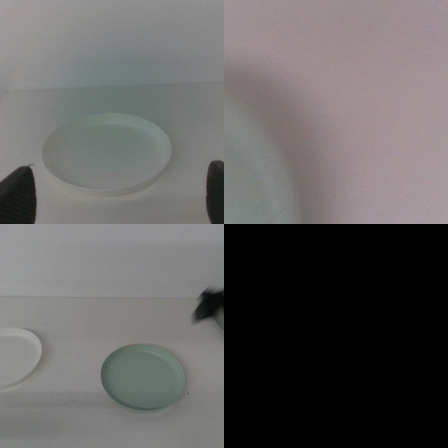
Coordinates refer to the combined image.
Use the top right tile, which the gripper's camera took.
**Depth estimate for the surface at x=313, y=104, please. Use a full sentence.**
The z-distance from the camera to the surface at x=313, y=104 is 0.289 m.

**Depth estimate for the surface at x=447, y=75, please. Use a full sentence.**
The z-distance from the camera to the surface at x=447, y=75 is 0.272 m.

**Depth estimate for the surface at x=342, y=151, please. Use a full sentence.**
The z-distance from the camera to the surface at x=342, y=151 is 0.282 m.

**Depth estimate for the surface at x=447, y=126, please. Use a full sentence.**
The z-distance from the camera to the surface at x=447, y=126 is 0.269 m.

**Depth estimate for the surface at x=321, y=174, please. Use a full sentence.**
The z-distance from the camera to the surface at x=321, y=174 is 0.283 m.

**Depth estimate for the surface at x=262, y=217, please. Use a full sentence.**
The z-distance from the camera to the surface at x=262, y=217 is 0.287 m.

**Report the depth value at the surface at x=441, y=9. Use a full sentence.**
Relative to the camera, the surface at x=441, y=9 sits at a depth of 0.277 m.

